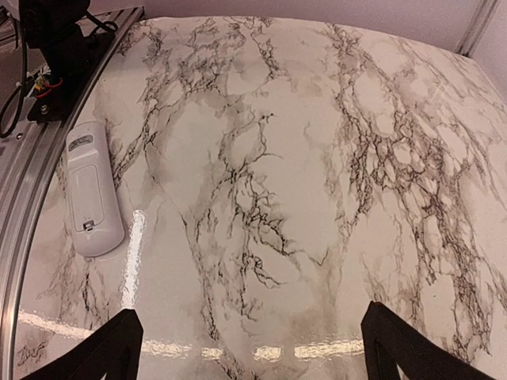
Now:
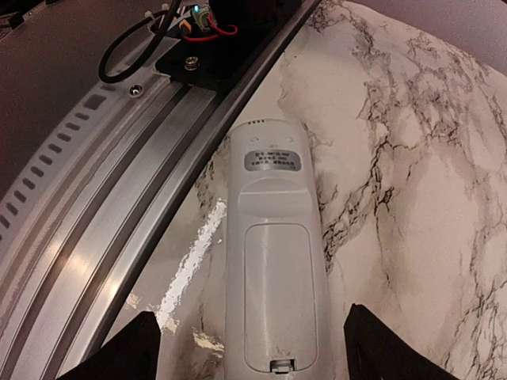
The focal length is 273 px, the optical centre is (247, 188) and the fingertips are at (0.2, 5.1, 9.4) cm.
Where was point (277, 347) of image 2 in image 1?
[85, 217]
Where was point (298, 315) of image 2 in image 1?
[92, 201]
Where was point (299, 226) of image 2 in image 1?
[92, 165]
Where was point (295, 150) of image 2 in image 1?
[90, 134]
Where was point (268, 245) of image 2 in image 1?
[78, 178]
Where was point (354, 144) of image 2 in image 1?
[134, 118]
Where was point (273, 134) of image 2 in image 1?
[80, 130]
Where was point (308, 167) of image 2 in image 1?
[101, 139]
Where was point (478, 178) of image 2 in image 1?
[229, 102]
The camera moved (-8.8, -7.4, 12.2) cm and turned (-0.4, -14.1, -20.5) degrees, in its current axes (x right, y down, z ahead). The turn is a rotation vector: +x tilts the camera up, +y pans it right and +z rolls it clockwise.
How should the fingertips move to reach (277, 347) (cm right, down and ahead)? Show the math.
Match in image 1: (85, 217)
Lens distortion: too large to triangulate
Depth ≈ 8.9 cm
Right of the camera ≈ 1.1 cm
Down from the camera ≈ 5.9 cm
Offset = (right, down, depth) − fingertips = (1.1, 5.9, 8.9) − (0.2, 5.1, 9.4) = (0.9, 0.8, -0.5) cm
Between the fingers? yes
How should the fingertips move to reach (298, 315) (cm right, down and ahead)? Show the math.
Match in image 1: (92, 201)
Lens distortion: too large to triangulate
Depth ≈ 9.6 cm
Right of the camera ≈ 2.0 cm
Down from the camera ≈ 4.9 cm
Offset = (right, down, depth) − fingertips = (2.0, 4.9, 9.6) − (0.2, 5.1, 9.4) = (1.8, -0.2, 0.2) cm
Between the fingers? yes
